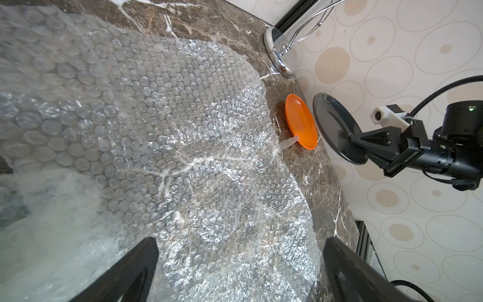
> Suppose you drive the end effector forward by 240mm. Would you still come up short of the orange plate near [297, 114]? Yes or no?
yes
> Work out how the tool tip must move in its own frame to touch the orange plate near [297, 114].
right by 159mm, down by 38mm and forward by 390mm
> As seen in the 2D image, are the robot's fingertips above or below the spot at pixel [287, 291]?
above
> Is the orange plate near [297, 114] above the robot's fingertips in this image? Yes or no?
yes
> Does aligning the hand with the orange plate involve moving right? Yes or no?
yes
